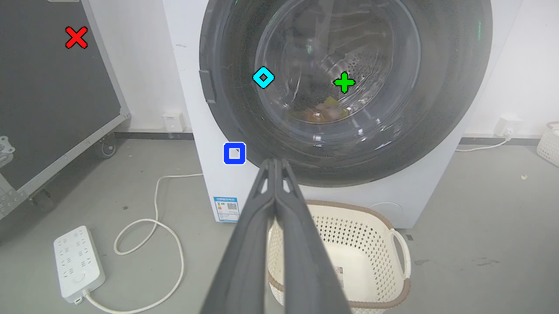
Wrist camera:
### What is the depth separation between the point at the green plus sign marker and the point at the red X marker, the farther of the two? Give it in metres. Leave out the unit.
0.331

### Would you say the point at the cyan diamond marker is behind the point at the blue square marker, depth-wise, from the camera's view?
no

